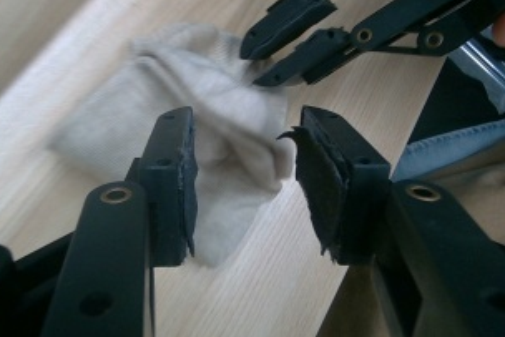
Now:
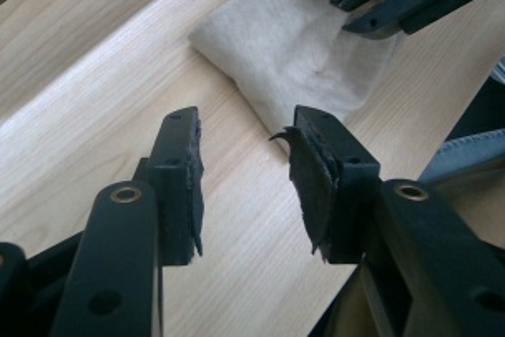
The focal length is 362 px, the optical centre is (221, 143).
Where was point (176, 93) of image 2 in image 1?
[51, 211]
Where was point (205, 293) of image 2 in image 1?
out of view
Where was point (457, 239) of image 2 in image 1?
on the gripper
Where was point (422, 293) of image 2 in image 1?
on the gripper
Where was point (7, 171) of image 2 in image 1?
out of view
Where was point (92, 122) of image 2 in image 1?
out of view
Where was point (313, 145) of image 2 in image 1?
on the gripper
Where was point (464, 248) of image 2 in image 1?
on the gripper
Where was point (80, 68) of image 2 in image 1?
out of view
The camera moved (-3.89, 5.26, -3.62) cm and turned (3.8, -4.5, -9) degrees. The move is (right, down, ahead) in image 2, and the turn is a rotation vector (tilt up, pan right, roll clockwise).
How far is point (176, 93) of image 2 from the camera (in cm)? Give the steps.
In image 1: (51, 211)
Lens distortion: small
Without the rotation = (51, 211) rotated by (-3.8, 4.5, 9) degrees = (73, 209)
Shift in y = 209 - 93 = 116 px
Pixels from centre = 209 - 143 = 66 px
Depth = (focal length * move down - pixels from centre * move ahead) / shift = (362 * 5.26 - 66 * (-3.62)) / 116 = (1904.12 - (-238.92)) / 116 = 2143.04 / 116 = 18.5 cm
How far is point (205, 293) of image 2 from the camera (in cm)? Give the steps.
In image 1: out of view, so can't triangulate
Depth by eye: about 17.0 cm
